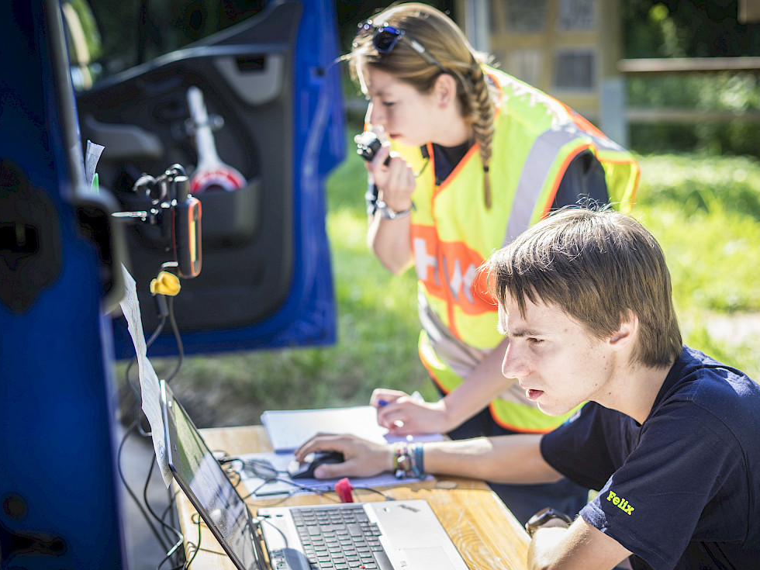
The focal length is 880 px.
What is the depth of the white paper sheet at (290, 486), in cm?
172.1
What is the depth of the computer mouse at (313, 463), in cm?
176.9
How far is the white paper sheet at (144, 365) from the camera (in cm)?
111.6
